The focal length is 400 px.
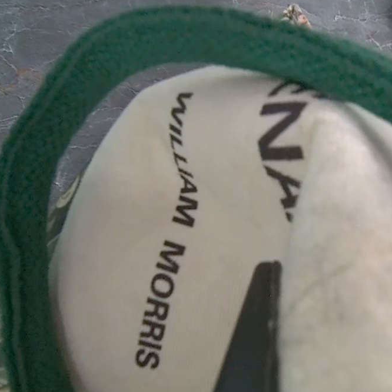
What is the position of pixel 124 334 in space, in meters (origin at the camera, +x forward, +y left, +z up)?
(0.129, 0.020, -0.039)

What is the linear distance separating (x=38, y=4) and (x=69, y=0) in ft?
0.075

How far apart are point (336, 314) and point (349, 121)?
0.134 ft

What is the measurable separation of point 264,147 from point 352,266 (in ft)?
0.140

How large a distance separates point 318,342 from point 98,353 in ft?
0.265

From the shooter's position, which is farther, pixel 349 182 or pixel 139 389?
pixel 139 389

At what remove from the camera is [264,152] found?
0.340ft

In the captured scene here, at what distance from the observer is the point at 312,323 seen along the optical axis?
71 mm

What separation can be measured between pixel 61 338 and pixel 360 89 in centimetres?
11.0

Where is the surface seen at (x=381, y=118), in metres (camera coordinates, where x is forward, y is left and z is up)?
(0.079, -0.040, 0.016)

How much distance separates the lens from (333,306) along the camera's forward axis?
6.9 cm

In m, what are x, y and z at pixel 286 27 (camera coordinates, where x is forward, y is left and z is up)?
(0.089, -0.021, 0.037)

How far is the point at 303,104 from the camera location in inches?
3.69

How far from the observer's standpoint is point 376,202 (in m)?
0.074

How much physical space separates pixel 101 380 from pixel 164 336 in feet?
0.070

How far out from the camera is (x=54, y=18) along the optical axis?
1.134 ft

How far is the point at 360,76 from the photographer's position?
0.080 meters

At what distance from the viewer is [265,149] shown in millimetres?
104

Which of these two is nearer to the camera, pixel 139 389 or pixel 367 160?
pixel 367 160

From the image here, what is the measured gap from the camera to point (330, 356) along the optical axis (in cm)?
6.6
